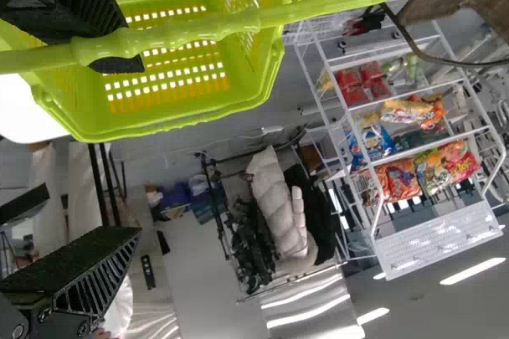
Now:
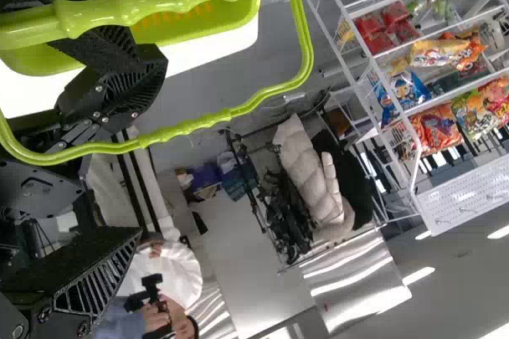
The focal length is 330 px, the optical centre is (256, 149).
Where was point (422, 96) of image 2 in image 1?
[388, 149]
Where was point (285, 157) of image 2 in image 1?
[257, 187]
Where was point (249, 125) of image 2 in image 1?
[226, 152]
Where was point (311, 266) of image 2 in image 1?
[270, 297]
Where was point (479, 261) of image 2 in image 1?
[430, 306]
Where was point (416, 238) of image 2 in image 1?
[374, 277]
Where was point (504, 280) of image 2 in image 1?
[451, 327]
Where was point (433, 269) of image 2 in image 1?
[387, 311]
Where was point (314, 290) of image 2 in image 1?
[270, 322]
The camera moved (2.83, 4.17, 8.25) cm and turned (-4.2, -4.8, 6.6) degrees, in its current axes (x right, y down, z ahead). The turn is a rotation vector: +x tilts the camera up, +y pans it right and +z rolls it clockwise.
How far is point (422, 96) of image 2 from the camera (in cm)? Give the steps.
Match in image 1: (388, 149)
Lens distortion: small
With the camera's turn undone = (388, 149) rotated by (4.2, 4.8, -6.6) degrees = (420, 107)
Shift in y = 107 − 96 = 11 px
Pixels from centre = 107 − 149 = -42 px
Depth = (focal length × move down − pixels from centre × move ahead) ÷ shift = (330 × 4.17 − (-42) × 8.25) ÷ 11 = (1376.1 − (-346.5)) ÷ 11 = 1722.6 ÷ 11 = 156.6 cm
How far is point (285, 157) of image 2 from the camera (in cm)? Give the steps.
Match in image 1: (257, 187)
Lens distortion: small
With the camera's turn undone = (257, 187) rotated by (4.2, 4.8, -6.6) degrees = (288, 161)
Shift in y = 161 − 157 = 4 px, too small to triangulate
Depth ≈ 334.5 cm
